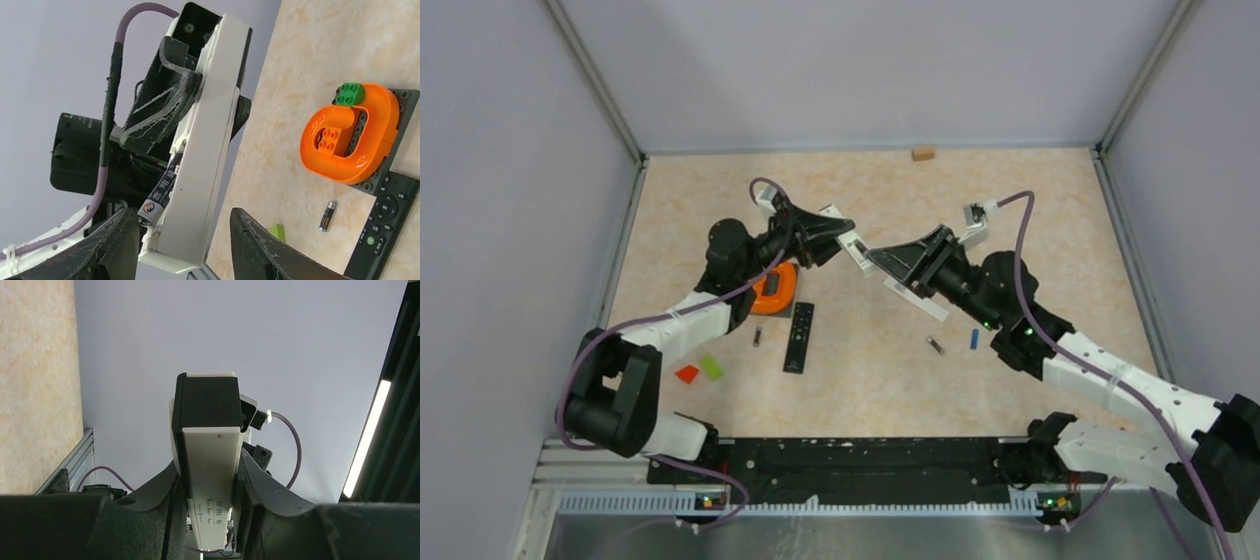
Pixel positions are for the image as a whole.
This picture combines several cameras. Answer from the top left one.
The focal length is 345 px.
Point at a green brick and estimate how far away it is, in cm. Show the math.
Position in the image: (350, 93)
Edges: (335, 94), (365, 94)
Size in pixels = 365 - 335 = 30 px
Physical size: about 3.8 cm
Distance from the camera = focal length * physical size / size in pixels = 345 * 3.8 / 30 = 43.7 cm
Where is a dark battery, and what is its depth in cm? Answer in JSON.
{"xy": [160, 193], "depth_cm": 15.9}
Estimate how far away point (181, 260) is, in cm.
14.2
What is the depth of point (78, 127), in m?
0.313
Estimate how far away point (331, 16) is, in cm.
56.8
